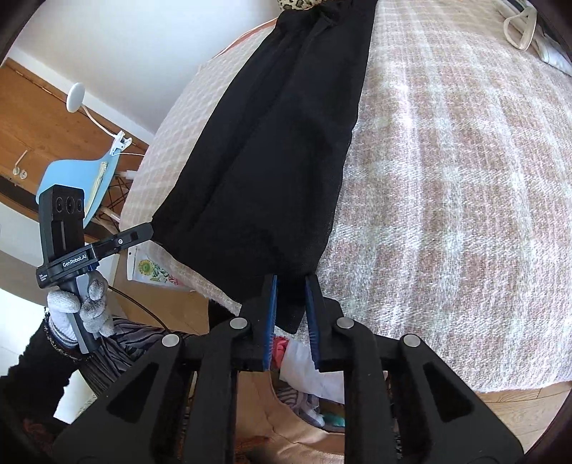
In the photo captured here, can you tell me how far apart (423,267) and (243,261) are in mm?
116

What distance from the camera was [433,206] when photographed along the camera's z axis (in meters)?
0.111

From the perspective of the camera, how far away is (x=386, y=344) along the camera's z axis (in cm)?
6.6

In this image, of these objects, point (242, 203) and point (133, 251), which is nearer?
point (242, 203)

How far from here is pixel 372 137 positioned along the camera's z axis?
148mm

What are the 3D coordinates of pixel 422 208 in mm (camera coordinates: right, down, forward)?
(80, -10, 114)

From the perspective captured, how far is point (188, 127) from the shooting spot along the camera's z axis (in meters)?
0.361

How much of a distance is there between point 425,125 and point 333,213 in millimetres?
99

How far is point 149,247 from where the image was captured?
10.66 inches

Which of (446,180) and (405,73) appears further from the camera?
(405,73)

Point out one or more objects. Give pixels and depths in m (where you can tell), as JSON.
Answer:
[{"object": "clip lamp", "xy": [74, 96]}, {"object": "blue chair", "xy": [72, 178]}, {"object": "trousers", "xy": [279, 150], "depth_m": 0.161}]

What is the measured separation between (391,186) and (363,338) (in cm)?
9.8

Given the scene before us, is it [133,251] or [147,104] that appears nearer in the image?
[133,251]

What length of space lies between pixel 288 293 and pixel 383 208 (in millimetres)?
78

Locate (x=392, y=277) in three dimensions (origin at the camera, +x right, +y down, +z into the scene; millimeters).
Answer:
(59, 30, 112)

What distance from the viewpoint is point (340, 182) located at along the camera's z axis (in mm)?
143

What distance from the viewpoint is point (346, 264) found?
13.0 centimetres

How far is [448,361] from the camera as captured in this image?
0.077 m
